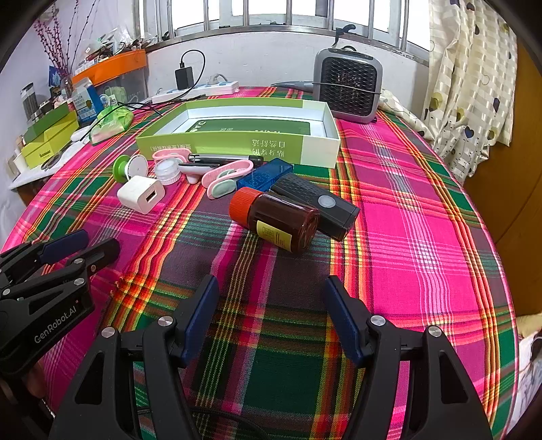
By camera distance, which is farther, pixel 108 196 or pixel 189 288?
pixel 108 196

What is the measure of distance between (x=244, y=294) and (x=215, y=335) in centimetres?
3.0

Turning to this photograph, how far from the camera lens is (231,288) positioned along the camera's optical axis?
12.2cm

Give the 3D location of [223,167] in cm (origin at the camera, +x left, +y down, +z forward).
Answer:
(4.2, -5.3, 17.9)

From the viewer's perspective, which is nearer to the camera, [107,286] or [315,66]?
[107,286]

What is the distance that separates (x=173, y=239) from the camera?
5.76 inches

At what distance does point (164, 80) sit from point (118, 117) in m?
0.430

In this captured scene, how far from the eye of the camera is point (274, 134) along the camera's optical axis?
0.611ft

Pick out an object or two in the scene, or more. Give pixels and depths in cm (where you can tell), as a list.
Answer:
- open green box [237,149]: 20.5 cm
- blue block [264,176]: 17.3 cm
- grey fan heater [347,90]: 27.0 cm
- red cap [244,206]: 13.5 cm
- white charger cube [141,195]: 15.3 cm
- curtain [474,85]

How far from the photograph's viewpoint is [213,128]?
10.89 inches

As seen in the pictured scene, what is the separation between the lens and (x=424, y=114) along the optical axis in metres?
0.464

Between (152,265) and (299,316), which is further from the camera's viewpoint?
(152,265)

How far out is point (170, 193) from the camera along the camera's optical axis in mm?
182

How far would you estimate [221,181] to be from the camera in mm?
168

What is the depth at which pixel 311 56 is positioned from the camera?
0.501m

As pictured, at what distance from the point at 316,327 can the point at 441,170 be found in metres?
0.304

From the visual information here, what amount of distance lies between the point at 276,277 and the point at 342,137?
23.1 centimetres

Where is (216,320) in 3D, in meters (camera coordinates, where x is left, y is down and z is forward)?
(0.031, 0.053, 0.108)
